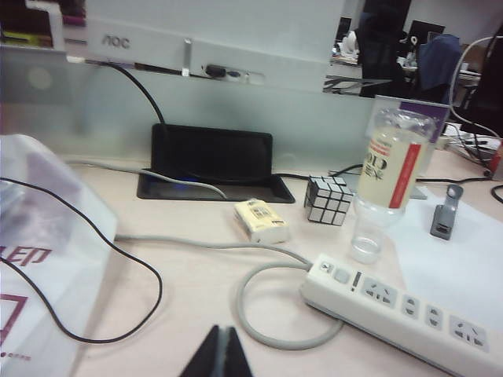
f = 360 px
Lining my fingers up with the power strip at <414, 325> takes a sideways move of 157 millimeters to the right.
For the fingertips to be even with the power strip at <414, 325>, the arm must advance 173 millimeters.
